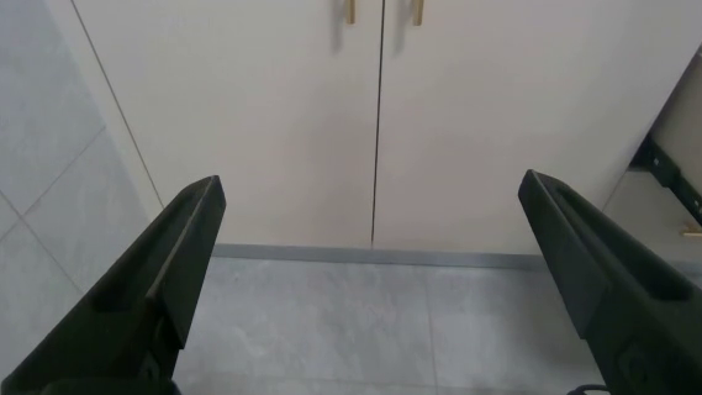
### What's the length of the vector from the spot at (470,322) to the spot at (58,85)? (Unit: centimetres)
84.3 cm

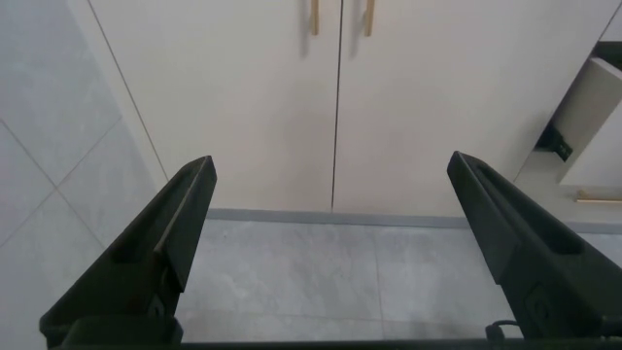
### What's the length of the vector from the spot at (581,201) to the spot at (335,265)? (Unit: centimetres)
63.0 cm

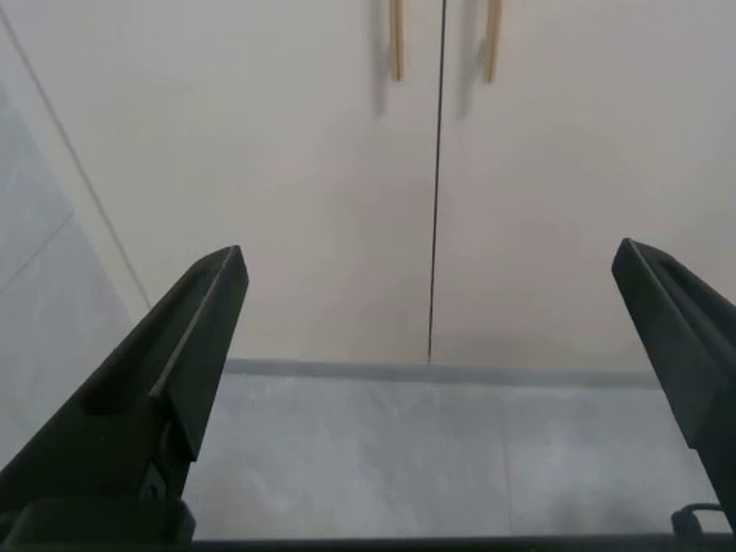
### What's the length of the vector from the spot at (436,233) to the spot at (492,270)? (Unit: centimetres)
9.9 cm

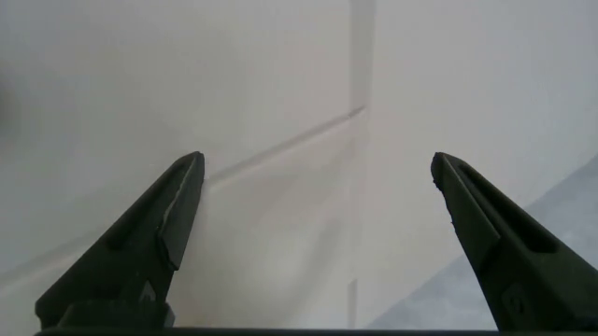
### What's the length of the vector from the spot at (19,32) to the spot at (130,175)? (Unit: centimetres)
7.4 cm

